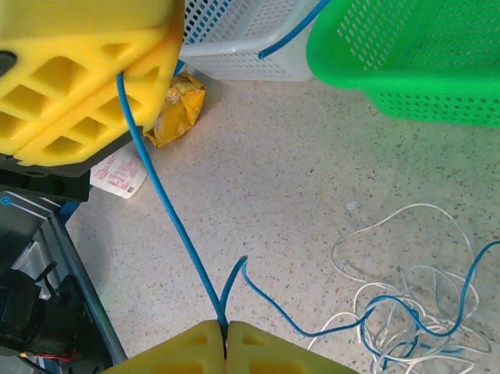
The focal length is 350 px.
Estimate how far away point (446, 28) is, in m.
0.336
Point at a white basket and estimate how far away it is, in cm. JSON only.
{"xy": [229, 28], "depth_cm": 55.3}
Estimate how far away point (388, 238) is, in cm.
28.8
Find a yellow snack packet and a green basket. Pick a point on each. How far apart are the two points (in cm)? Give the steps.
Yellow snack packet: at (181, 108), depth ≈ 51.1 cm
Green basket: at (425, 54), depth ≈ 33.7 cm
Difference in the image plane ≈ 25.8 cm
Depth difference = 51.1 - 33.7 = 17.4 cm
Straight-line distance = √(difference in the image plane² + depth difference²) = √(25.8² + 17.4²) = 31.1 cm
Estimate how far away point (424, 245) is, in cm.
26.9
